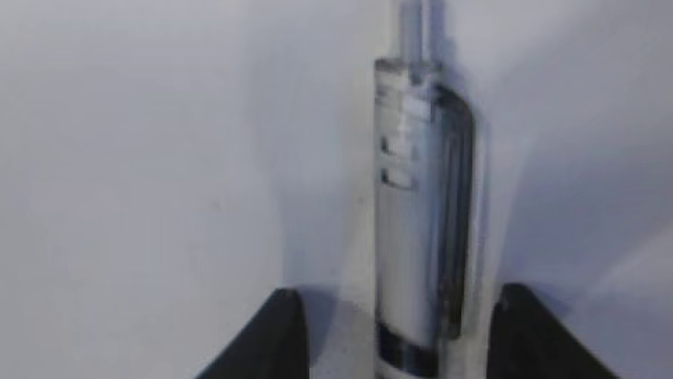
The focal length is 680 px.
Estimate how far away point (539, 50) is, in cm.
10.8
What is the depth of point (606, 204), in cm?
11.3
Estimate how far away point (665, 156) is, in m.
0.11
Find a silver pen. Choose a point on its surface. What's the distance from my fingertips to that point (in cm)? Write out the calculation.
Where the fingertips would meet: at (393, 306), depth: about 12.1 cm
Silver pen: at (422, 123), depth: about 10.4 cm
Forward = object depth - fingertip depth = 10.4 - 12.1 = -1.7 cm
Right of the fingertips: about 0.5 cm
Down from the fingertips: about -3.1 cm
Distance = sqrt(forward^2 + right^2 + down^2) = sqrt((-1.7)^2 + 0.5^2 + (-3.1)^2) = 3.6 cm
